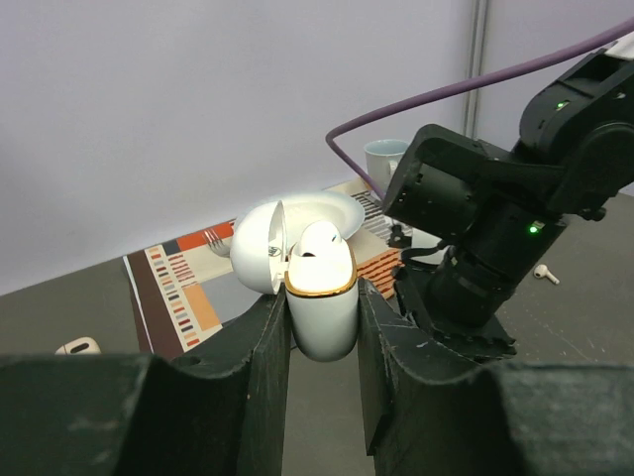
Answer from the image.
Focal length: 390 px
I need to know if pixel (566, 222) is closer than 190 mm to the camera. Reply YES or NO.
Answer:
NO.
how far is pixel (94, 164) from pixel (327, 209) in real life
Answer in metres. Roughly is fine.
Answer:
~0.38 m.
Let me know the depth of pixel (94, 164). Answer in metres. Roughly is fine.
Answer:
~0.60 m.
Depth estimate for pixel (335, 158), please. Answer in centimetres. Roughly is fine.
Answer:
~83 cm.
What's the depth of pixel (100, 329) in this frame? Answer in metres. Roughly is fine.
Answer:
~0.49 m.
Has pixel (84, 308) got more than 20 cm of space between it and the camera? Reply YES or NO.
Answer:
YES.
